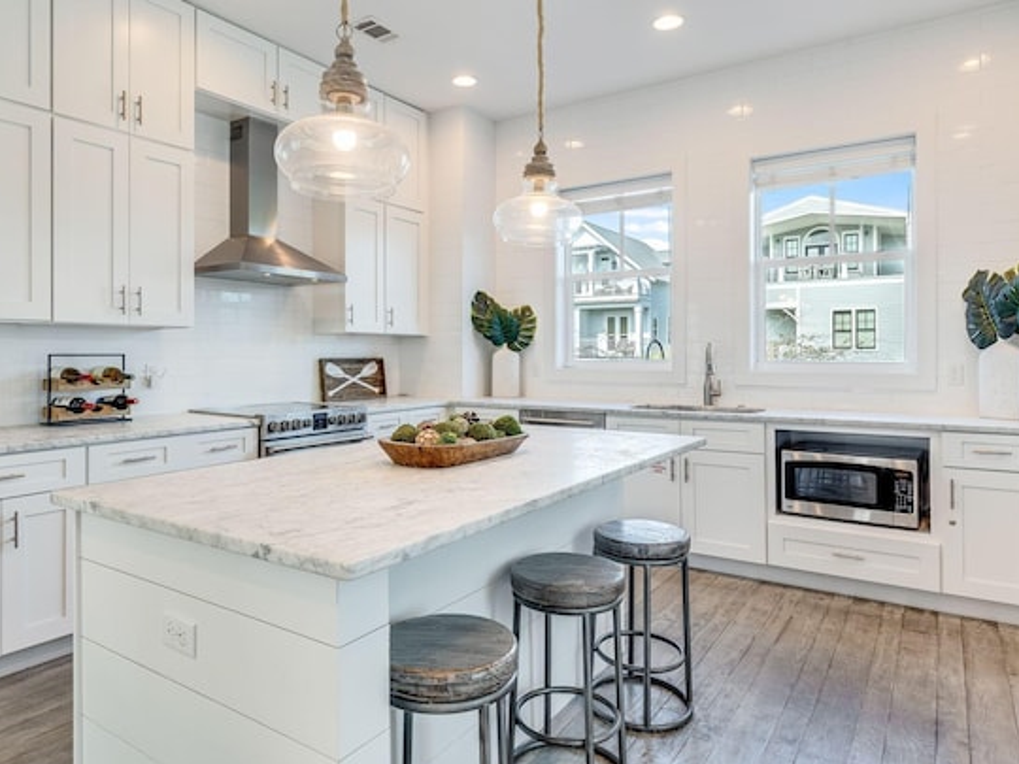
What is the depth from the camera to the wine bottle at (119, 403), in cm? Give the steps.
Opposite edges: (95, 401), (137, 401)
True size across the line of sight ≈ 20.9 cm
Size in the image = 137 - 95 = 42 px
Focal length ≈ 690 px
Depth = focal length × true size / size in the image = 690 × 20.9 / 42 = 343.4 cm
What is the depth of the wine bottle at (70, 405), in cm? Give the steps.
Opposite edges: (51, 405), (96, 405)
True size across the line of sight ≈ 21.8 cm
Size in the image = 96 - 51 = 45 px
Depth = focal length × true size / size in the image = 690 × 21.8 / 45 = 334.3 cm
